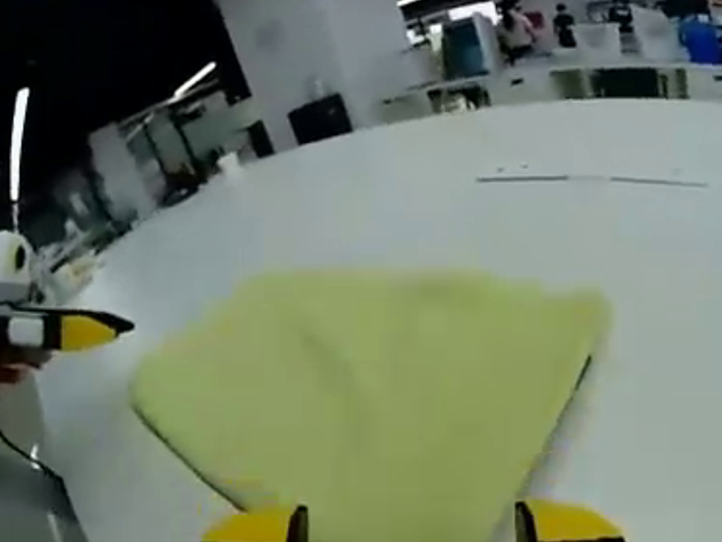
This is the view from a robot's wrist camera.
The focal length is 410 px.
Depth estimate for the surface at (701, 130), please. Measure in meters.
~0.476 meters.
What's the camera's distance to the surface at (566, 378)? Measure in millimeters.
~187 millimeters.
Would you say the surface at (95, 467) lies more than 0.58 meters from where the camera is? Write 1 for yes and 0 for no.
0
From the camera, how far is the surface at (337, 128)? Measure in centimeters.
~282.5 centimeters.
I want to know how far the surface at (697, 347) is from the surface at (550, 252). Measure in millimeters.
~155 millimeters.
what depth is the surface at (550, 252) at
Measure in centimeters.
~31.2 centimeters.
